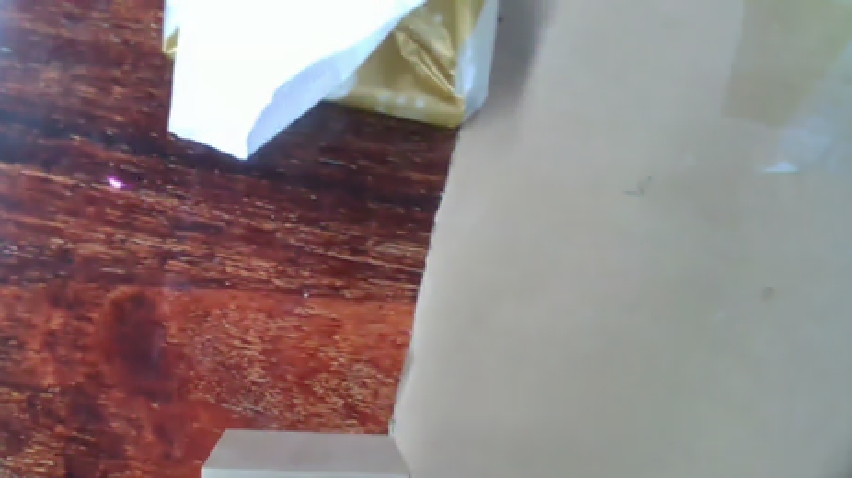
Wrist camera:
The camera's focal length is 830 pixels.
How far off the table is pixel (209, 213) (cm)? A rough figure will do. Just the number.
0
